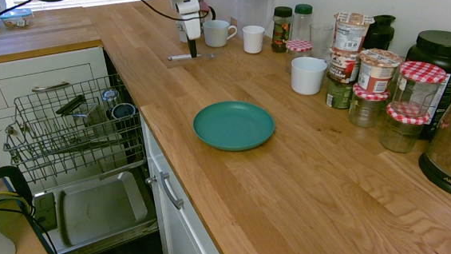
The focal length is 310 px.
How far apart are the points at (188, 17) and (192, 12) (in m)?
0.020
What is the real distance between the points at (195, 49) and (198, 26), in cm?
13.6
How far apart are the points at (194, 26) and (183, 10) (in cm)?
5.5
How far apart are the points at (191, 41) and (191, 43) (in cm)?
0.9
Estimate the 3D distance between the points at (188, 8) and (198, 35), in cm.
8.4
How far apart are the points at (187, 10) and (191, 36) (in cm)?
7.6
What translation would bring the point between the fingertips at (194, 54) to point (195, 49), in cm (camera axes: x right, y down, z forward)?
0.5, -1.4, -2.7
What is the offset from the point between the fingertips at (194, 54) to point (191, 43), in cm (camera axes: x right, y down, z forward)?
-0.6, -2.9, -4.6
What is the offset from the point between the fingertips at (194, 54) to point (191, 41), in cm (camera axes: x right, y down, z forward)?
-0.6, -3.6, -5.3
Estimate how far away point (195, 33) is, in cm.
93.8
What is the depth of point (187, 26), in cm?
92.4
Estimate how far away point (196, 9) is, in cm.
91.4
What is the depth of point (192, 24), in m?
0.924
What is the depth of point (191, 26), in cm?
92.7
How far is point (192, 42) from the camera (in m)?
1.039
